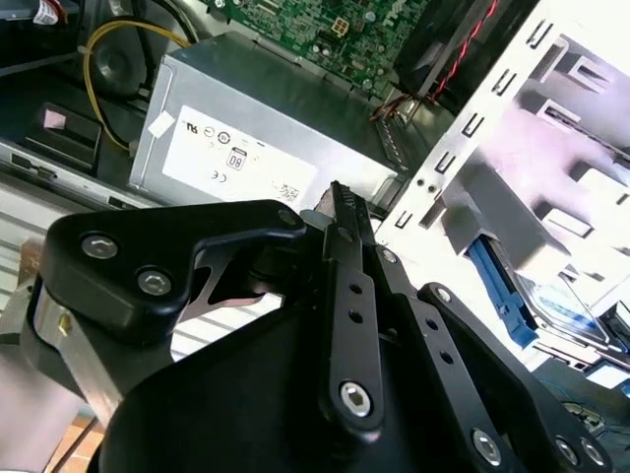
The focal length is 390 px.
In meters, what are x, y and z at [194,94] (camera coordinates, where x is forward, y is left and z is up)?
(0.195, 0.060, 0.070)

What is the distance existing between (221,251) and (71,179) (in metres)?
0.165

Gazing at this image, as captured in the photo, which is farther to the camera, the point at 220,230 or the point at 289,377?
the point at 220,230

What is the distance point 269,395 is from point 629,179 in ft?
1.421

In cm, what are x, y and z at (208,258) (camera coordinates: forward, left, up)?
(9.2, 2.5, -0.6)

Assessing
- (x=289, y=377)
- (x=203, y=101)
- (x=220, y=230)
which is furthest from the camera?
(x=203, y=101)

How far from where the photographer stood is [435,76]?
185 millimetres

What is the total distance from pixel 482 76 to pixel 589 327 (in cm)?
24.1

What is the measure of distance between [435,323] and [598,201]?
0.379 metres

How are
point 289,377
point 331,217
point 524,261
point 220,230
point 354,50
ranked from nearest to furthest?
point 289,377 → point 220,230 → point 331,217 → point 524,261 → point 354,50

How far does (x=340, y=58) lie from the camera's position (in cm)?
31.3

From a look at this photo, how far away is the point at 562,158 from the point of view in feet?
1.171

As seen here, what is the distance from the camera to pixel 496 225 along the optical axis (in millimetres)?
309

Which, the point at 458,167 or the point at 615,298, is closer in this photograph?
the point at 458,167

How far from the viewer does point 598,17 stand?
302 mm

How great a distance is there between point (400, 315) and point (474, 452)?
39 millimetres

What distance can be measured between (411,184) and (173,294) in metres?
0.156

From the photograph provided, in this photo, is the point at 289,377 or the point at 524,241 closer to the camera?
the point at 289,377

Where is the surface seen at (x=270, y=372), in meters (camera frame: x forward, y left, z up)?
(0.071, 0.008, -0.025)

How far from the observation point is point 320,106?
248 millimetres

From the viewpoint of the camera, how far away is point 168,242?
8.4cm

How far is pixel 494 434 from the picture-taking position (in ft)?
0.225

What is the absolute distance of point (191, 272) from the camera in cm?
8.0
